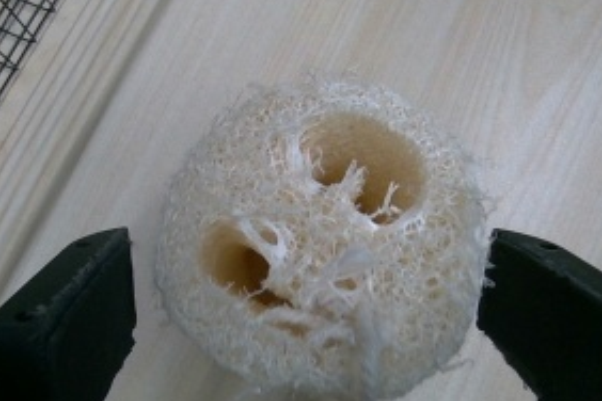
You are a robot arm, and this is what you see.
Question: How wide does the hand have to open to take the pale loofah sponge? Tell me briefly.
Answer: About 58 mm, judging by the image.

